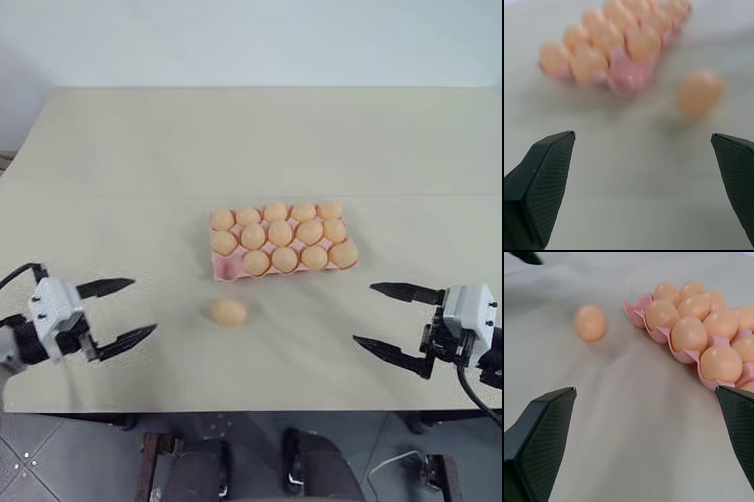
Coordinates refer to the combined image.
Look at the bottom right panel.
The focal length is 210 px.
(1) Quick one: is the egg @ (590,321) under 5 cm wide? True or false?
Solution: true
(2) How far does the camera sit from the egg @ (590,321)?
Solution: The egg @ (590,321) appears at a camera distance of 23.1 cm.
